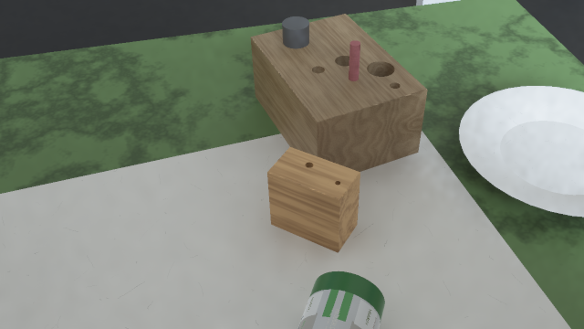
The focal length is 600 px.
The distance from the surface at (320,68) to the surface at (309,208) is 14 centimetres.
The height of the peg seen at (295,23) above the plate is 2 centimetres.
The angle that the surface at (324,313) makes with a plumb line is 71°.
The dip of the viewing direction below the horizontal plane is 42°.
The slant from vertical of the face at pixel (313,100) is 90°.
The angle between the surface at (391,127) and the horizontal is 90°.
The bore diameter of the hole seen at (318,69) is 1 centimetre.
